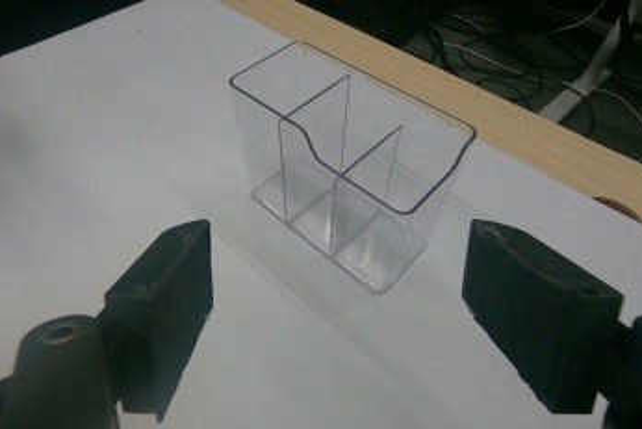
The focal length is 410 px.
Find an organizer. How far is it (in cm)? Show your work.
Pixel: (349, 142)
Endpoints: (294, 230), (372, 76)
Size in pixels = √((372 - 294)² + (230 - 76)²) = 173 px
Physical size ≈ 11.2 cm
Distance from the camera = focal length · physical size / size in pixels = 410 · 11.2 / 173 = 26.5 cm
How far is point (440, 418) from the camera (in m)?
0.215
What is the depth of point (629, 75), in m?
1.468
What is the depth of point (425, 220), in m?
0.223
